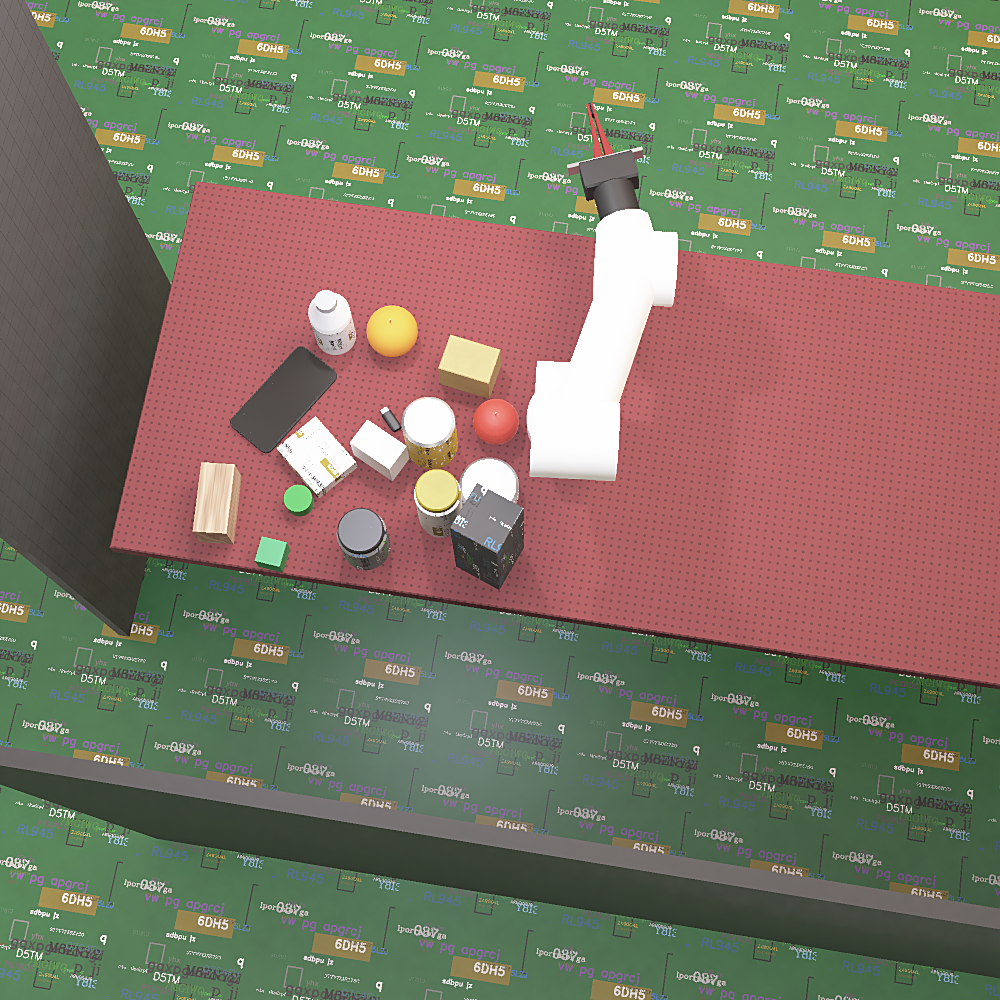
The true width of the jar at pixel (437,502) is 0.06 m.
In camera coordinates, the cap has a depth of 2.28 m.
